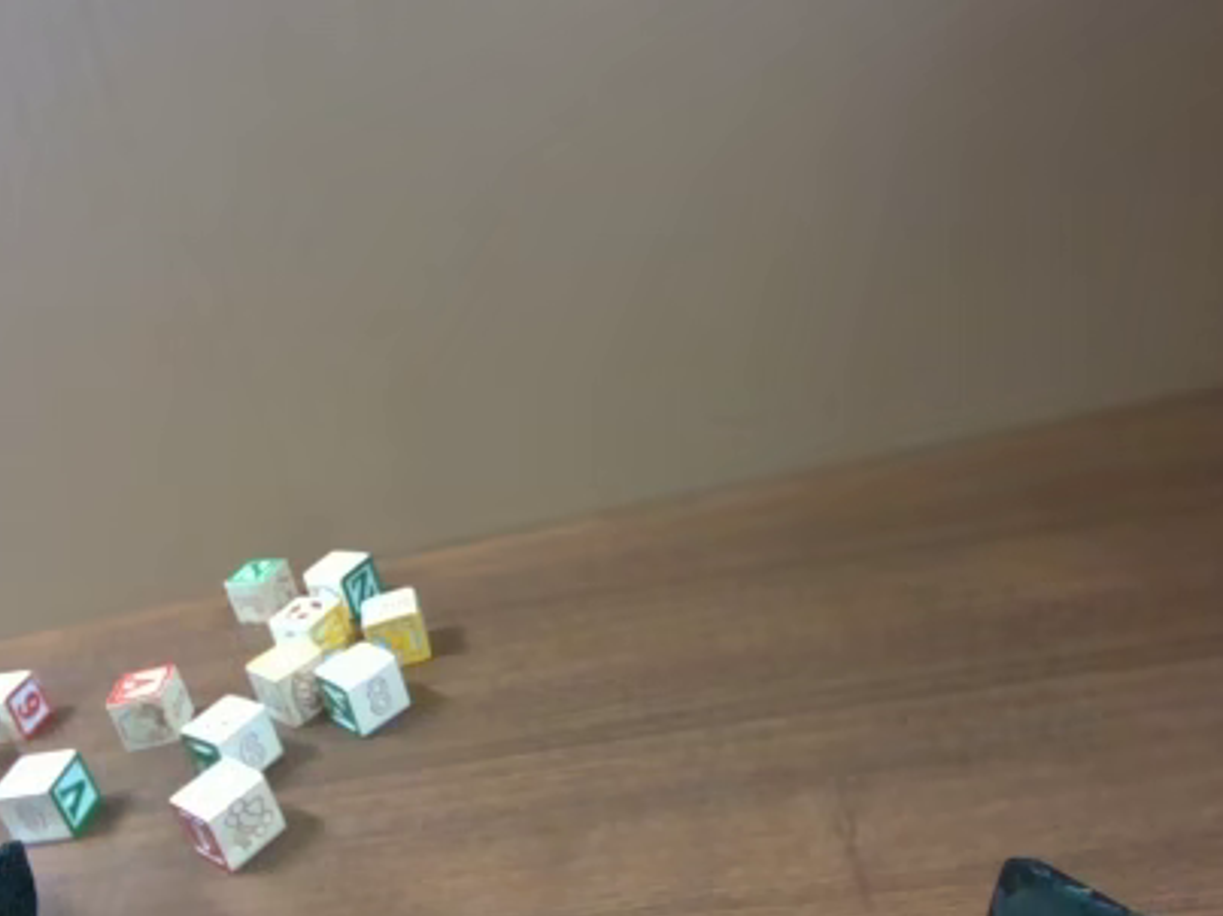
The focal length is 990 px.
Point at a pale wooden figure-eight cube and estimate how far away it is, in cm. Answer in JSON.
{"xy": [150, 708], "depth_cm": 49.6}
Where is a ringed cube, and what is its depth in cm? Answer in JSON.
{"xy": [44, 793], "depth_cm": 43.7}
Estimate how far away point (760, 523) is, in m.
0.565
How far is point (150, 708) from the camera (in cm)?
49.6
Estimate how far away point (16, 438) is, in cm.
62.6
